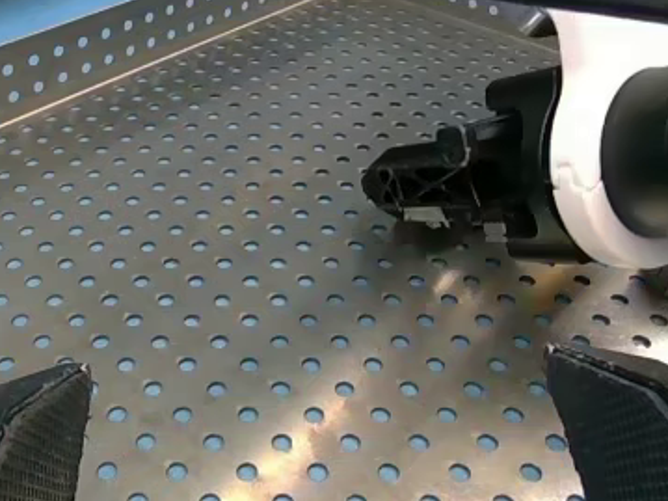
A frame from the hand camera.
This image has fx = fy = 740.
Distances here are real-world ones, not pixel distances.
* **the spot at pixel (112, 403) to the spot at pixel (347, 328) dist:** 0.089 meters
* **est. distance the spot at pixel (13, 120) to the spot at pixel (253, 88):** 0.129 meters
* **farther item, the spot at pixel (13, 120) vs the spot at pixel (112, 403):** the spot at pixel (13, 120)
